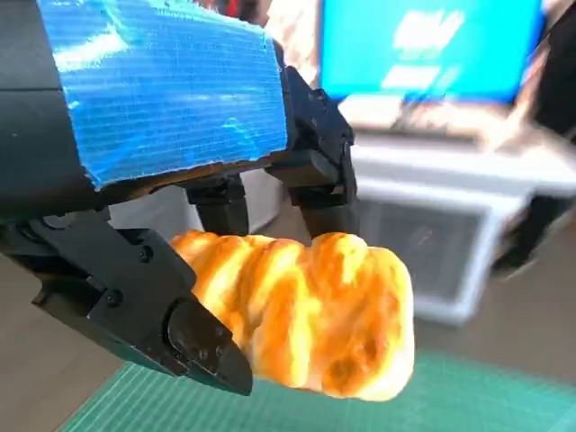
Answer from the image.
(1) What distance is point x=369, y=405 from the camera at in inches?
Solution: 11.7 inches.
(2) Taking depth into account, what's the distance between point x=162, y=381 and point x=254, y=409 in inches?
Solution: 3.4 inches.
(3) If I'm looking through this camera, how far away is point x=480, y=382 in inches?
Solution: 12.7 inches.
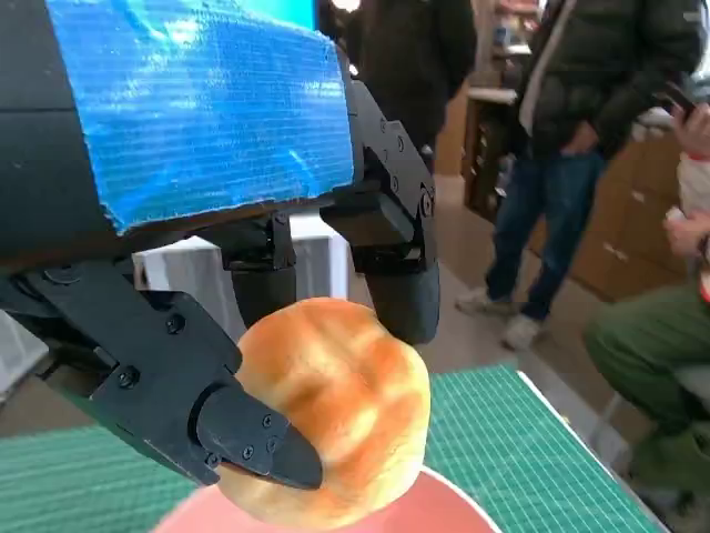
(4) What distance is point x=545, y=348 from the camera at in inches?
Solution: 68.7 inches.
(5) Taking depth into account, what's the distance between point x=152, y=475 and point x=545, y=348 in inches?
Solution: 66.1 inches.
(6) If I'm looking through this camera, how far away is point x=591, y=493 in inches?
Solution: 13.7 inches.
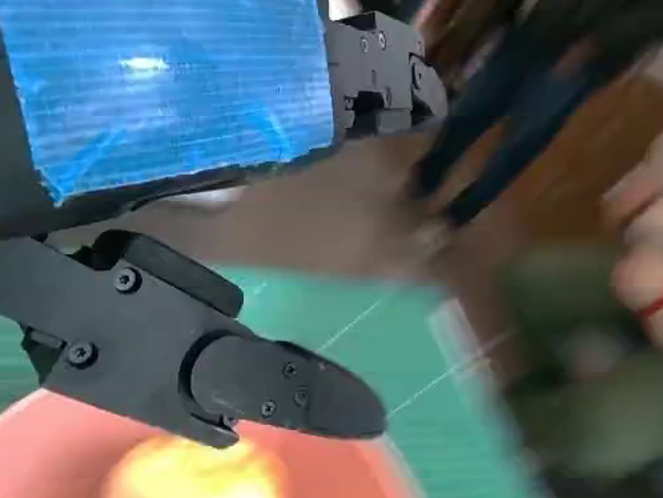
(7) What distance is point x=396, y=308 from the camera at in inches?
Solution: 20.3 inches.
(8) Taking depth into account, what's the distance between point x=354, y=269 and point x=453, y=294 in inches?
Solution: 15.1 inches.
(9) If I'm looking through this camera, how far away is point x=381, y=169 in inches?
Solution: 93.4 inches.
